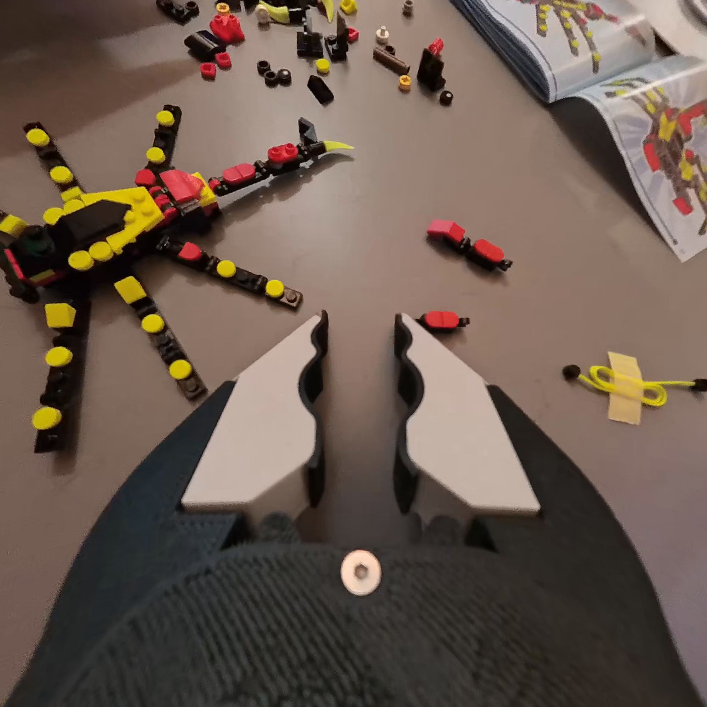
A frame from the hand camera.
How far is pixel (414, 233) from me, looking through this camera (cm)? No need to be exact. 17 centimetres
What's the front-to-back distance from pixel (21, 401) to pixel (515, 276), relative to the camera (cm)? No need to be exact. 3 centimetres
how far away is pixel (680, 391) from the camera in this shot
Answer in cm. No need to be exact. 16 centimetres
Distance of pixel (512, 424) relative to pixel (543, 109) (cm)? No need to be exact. 23 centimetres
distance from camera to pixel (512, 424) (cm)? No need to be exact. 8 centimetres
